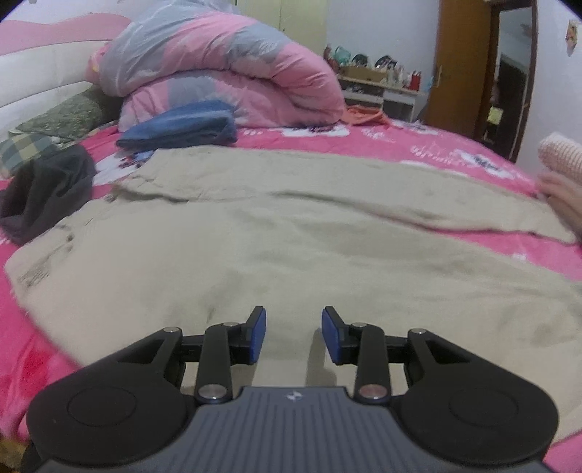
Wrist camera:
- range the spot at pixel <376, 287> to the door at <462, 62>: 273.4 centimetres
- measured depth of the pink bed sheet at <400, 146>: 67.2 centimetres
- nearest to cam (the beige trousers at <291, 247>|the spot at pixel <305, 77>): the beige trousers at <291, 247>
